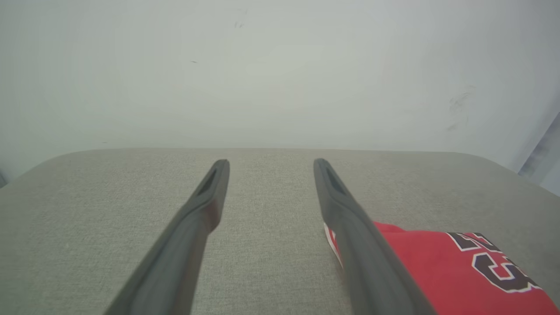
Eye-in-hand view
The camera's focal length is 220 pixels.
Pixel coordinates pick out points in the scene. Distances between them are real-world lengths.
Pixel (193, 227) lies at a distance from pixel (314, 280) of about 19.7 cm.
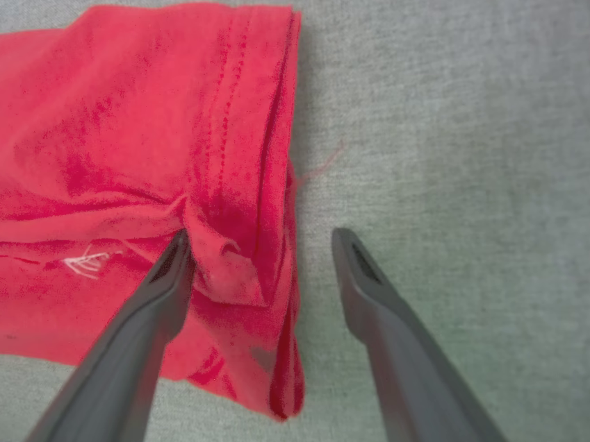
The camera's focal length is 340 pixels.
Pixel (129, 431) lies at a distance from pixel (140, 19) of about 11.6 cm.
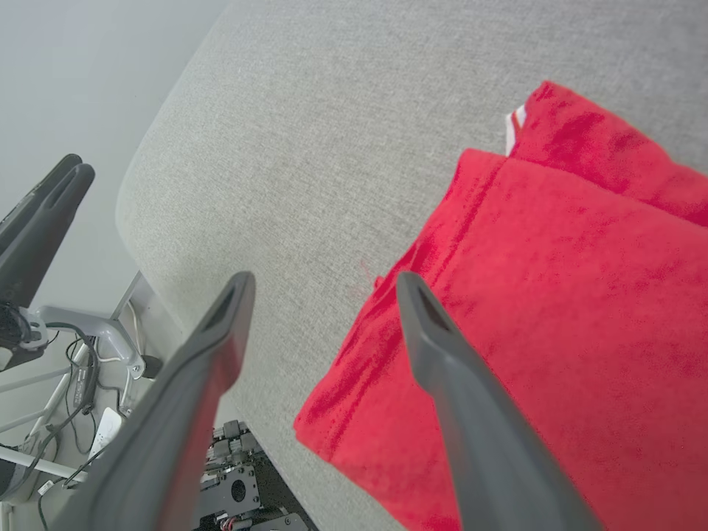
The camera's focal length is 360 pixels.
Pixel (154, 400) lies at a distance from pixel (684, 185) of about 17.2 cm.
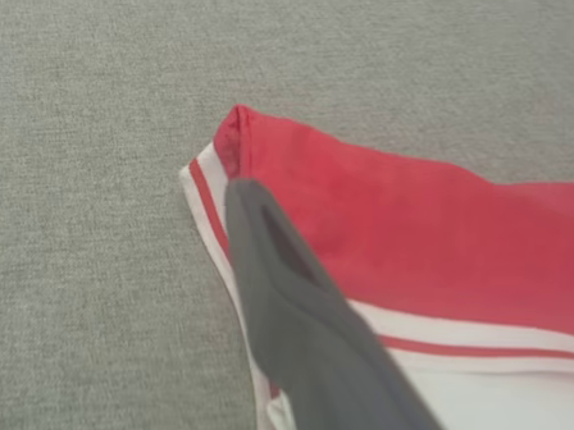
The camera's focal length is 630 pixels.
Pixel (287, 341) lies at a distance from pixel (163, 120) of about 17.4 cm.
